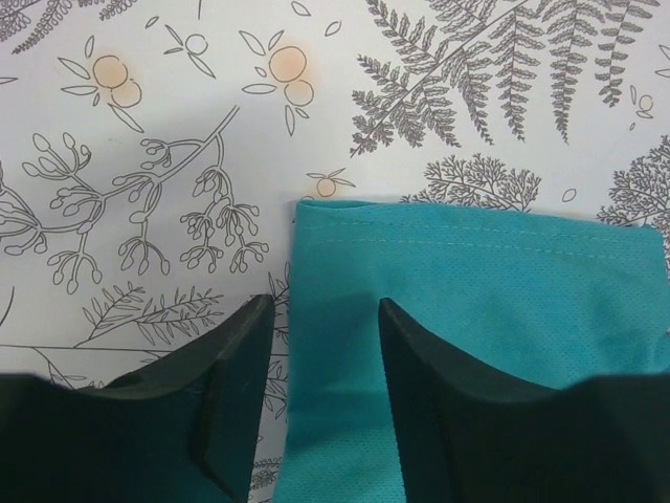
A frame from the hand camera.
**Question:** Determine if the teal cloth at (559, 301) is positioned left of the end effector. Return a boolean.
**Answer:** false

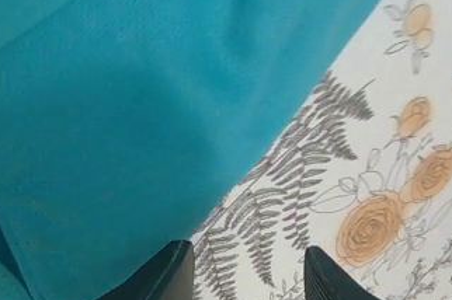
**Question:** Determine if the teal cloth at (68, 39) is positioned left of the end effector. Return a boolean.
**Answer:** true

